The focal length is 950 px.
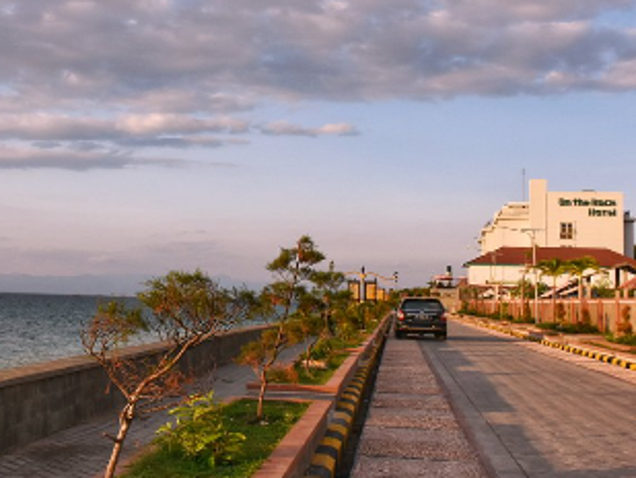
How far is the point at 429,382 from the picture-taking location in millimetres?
23170

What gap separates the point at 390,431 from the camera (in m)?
14.0

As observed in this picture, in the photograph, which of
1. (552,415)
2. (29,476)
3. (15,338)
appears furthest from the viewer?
(15,338)

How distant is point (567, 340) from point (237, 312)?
38971 millimetres

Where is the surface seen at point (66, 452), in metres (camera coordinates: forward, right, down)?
(11.46, -3.08, 2.62)

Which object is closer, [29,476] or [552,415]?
[29,476]

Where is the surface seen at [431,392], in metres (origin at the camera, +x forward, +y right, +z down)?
(20.50, 2.33, 3.21)

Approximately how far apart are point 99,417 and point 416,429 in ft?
15.8

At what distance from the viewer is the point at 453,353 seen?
3724 cm

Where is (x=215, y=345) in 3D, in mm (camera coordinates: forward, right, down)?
(25825, -2820, 2891)

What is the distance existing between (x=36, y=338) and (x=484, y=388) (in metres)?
52.7

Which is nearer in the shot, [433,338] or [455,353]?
[455,353]

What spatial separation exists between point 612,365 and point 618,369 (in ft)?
6.96

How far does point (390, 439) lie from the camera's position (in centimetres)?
1319

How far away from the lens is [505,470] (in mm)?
11420

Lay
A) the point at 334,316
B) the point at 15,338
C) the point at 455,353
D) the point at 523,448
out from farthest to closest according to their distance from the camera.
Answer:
1. the point at 15,338
2. the point at 455,353
3. the point at 334,316
4. the point at 523,448

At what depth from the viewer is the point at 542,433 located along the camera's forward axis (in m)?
14.8

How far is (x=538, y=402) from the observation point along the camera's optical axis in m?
19.5

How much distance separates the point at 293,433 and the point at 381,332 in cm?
4130

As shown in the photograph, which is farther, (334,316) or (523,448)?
(334,316)

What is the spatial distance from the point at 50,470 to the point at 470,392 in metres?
12.5

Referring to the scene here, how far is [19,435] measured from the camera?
11.5 meters

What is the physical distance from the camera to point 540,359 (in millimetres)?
34815
